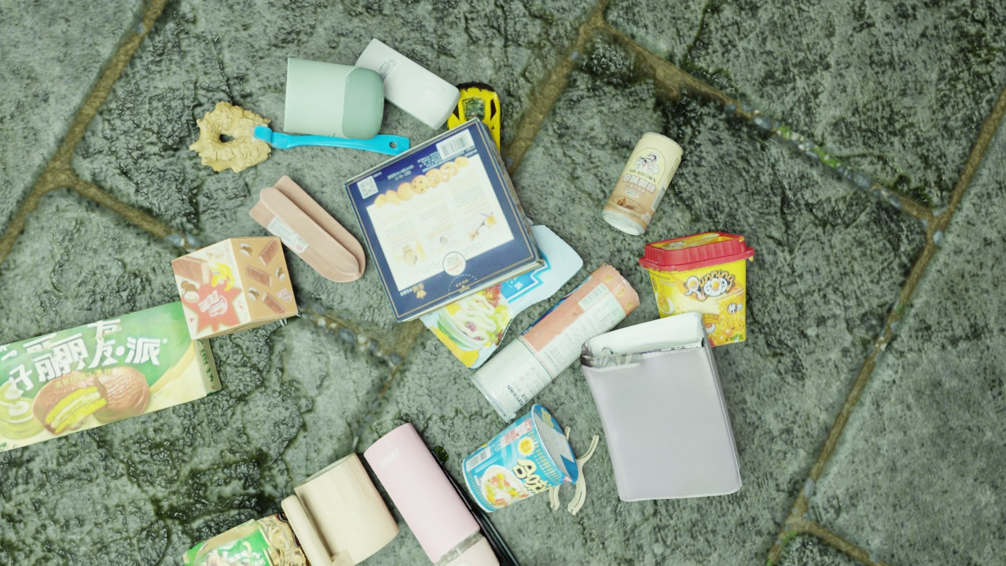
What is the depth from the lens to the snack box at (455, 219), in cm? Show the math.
Edges: (410, 148), (472, 294)
Real size parallel to the image plane ≈ 18.4 cm
Size in pixels = √((472 − 410)² + (294 − 148)²) = 159 px
Focal length ≈ 720 px
Depth = focal length × real size / size in pixels = 720 × 18.4 / 159 = 83.3 cm
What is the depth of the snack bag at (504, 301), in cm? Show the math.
Edges: (444, 345), (559, 236)
Real size parallel to the image plane ≈ 19.0 cm
Size in pixels = √((559 − 444)² + (345 − 236)²) = 158 px
Depth = focal length × real size / size in pixels = 720 × 19.0 / 158 = 86.6 cm
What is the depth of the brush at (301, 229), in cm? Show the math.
Edges: (261, 190), (360, 277)
Real size parallel to the image plane ≈ 15.4 cm
Size in pixels = √((360 − 261)² + (277 − 190)²) = 132 px
Depth = focal length × real size / size in pixels = 720 × 15.4 / 132 = 84.0 cm
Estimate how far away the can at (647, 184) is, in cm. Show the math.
Edges: (666, 136), (618, 230)
Real size parallel to the image plane ≈ 12.9 cm
Size in pixels = √((666 − 618)² + (230 − 136)²) = 106 px
Depth = focal length × real size / size in pixels = 720 × 12.9 / 106 = 87.6 cm
